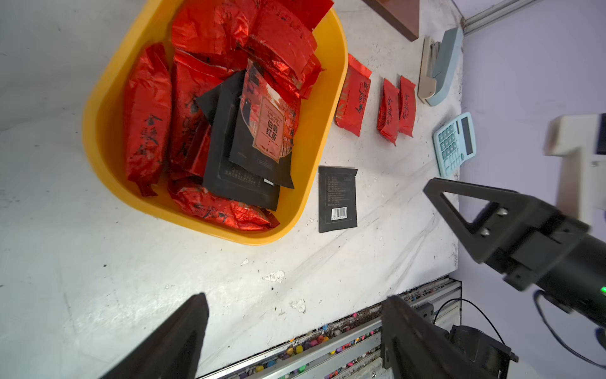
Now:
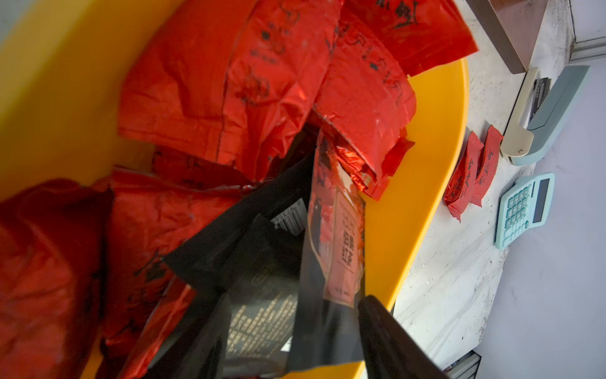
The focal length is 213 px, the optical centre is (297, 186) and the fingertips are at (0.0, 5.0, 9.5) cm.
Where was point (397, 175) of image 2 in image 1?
[316, 85]
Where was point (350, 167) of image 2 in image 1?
[281, 75]
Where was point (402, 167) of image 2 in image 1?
[319, 81]
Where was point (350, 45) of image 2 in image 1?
[269, 10]
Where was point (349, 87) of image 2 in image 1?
[271, 27]
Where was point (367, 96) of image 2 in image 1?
[282, 32]
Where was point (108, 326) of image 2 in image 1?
[173, 145]
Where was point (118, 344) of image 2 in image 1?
[176, 164]
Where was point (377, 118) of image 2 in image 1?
[289, 42]
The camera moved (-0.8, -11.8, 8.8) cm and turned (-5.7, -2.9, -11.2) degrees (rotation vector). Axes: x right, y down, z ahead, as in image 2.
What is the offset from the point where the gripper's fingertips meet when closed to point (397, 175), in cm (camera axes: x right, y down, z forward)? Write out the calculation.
In image 1: (316, 85)
Lens distortion: small, but non-square pixels can throw off triangulation
Depth by eye ≈ 14.7 cm
Right of the camera = (x − centre x) × depth / focal length = (397 − 297) × 14.7 / 213 = 6.9 cm
Down from the camera = (y − centre y) × depth / focal length = (175 − 186) × 14.7 / 213 = -0.8 cm
From the fingertips = (right, down, depth) − fingertips = (6.9, -0.8, 14.7) − (0.0, 5.0, 9.5) = (6.9, -5.8, 5.2) cm
Between the fingers? no
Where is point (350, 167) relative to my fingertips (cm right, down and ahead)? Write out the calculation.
In image 1: (281, 75)
Lens distortion: small, but non-square pixels can throw off triangulation
Depth by eye ≈ 12.1 cm
Right of the camera = (x − centre x) × depth / focal length = (350 − 297) × 12.1 / 213 = 3.0 cm
Down from the camera = (y − centre y) × depth / focal length = (167 − 186) × 12.1 / 213 = -1.1 cm
From the fingertips = (right, down, depth) − fingertips = (3.0, -1.1, 12.1) − (0.0, 5.0, 9.5) = (3.0, -6.1, 2.6) cm
Between the fingers? no
